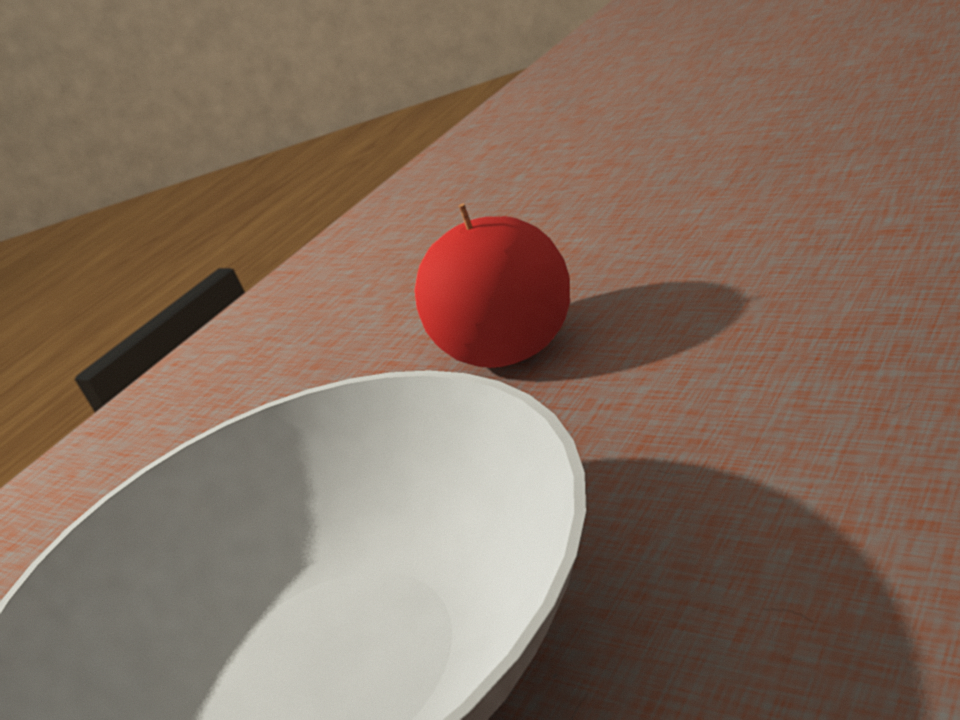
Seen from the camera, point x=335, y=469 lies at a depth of 34.9 centimeters.
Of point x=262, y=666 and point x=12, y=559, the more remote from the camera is point x=12, y=559.
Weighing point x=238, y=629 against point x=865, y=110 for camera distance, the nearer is point x=238, y=629.
